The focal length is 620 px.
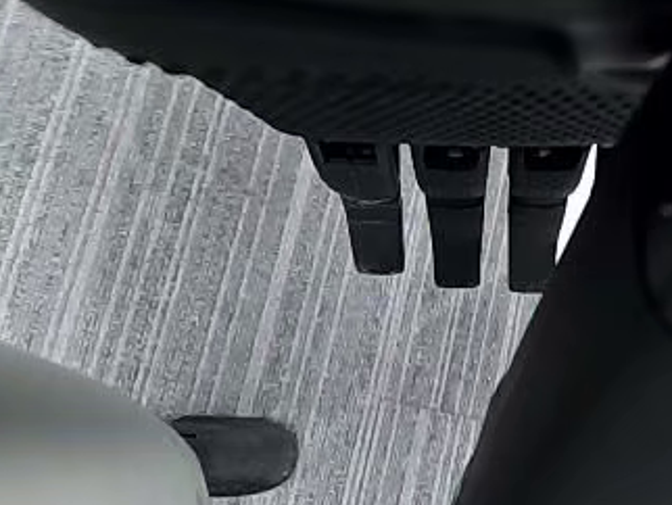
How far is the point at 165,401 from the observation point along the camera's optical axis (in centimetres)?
58.2

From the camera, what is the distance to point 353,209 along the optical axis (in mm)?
150

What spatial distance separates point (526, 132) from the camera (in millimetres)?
76

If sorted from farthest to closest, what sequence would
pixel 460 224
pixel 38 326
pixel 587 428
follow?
pixel 38 326
pixel 460 224
pixel 587 428

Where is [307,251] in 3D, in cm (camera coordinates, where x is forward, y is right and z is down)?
(63.0, -2.4, -0.1)

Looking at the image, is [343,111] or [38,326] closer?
[343,111]

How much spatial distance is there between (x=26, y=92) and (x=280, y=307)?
269mm

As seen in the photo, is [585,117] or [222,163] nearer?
[585,117]

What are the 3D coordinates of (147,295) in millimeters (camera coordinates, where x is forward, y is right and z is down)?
(599, -157, 39)

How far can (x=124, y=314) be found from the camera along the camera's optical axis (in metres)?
0.593

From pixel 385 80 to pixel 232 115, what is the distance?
23.40 inches

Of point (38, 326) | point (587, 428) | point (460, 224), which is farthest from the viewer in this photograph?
point (38, 326)

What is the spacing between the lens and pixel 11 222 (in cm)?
59.8

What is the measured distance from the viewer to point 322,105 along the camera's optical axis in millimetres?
78

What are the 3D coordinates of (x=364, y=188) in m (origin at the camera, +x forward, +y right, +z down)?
(0.134, 0.006, -0.013)

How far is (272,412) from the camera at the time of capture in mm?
595

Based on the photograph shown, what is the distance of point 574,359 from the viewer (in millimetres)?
46

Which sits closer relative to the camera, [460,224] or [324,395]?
[460,224]

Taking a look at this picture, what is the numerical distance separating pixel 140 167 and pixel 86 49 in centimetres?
11.0

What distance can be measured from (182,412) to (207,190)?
0.656 feet

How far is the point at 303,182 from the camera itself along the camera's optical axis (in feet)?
2.106

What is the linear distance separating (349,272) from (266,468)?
7.83 inches
